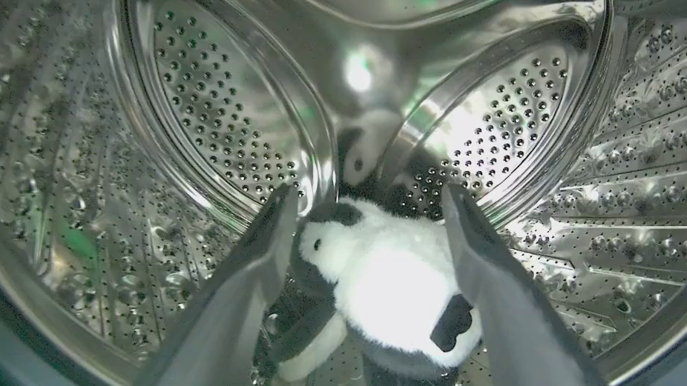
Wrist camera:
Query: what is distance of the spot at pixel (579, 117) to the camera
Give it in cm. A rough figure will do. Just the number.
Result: 38
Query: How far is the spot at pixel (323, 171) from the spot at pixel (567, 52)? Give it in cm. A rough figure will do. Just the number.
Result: 31
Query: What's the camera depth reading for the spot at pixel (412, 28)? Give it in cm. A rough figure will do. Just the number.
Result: 36
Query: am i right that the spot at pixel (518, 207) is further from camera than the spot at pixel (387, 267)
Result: yes
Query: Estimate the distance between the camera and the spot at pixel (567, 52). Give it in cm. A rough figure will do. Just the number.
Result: 36
